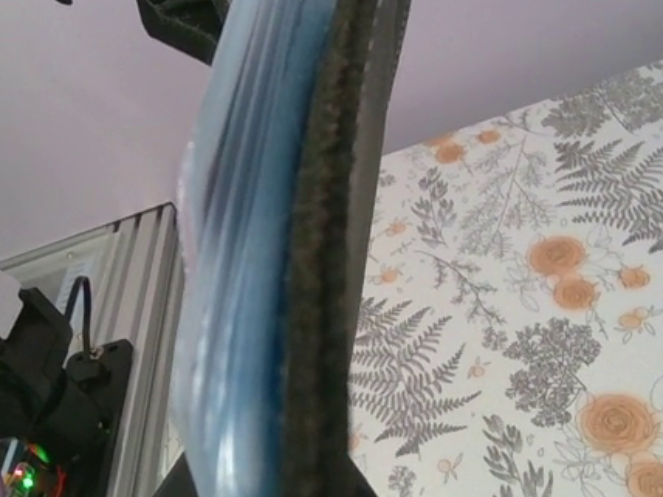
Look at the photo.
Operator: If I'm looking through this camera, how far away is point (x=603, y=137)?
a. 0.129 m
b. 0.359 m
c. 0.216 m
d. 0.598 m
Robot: d. 0.598 m
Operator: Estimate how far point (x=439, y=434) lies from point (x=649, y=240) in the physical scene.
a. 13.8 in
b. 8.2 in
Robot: b. 8.2 in
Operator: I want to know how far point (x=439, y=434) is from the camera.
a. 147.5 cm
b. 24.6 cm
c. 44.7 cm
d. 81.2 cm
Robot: c. 44.7 cm
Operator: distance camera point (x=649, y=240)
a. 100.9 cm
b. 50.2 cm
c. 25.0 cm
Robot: b. 50.2 cm
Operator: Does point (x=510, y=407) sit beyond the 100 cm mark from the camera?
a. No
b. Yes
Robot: a. No
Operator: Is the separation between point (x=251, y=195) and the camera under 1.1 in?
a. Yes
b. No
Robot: b. No
